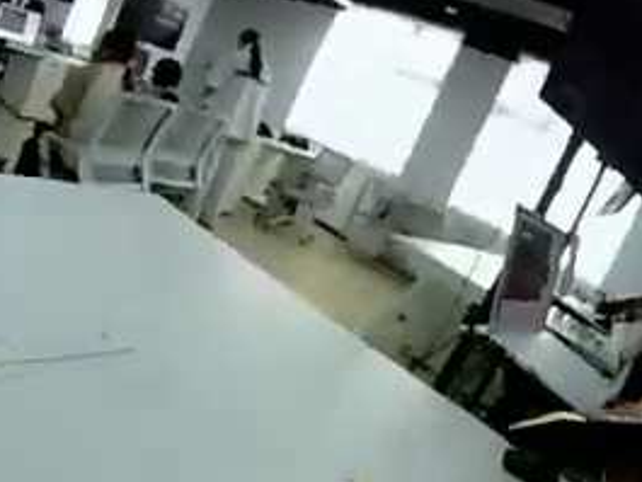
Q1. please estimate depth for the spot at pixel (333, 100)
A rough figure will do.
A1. About 5.7 meters

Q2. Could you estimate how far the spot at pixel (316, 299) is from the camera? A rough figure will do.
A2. About 3.5 meters

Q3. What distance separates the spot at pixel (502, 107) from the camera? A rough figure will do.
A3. About 4.9 meters

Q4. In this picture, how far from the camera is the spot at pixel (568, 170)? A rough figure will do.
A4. About 1.0 meters

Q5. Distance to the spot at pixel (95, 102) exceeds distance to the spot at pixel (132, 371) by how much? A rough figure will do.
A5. About 1.7 meters

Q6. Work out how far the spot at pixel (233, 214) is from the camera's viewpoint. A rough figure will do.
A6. About 4.8 meters

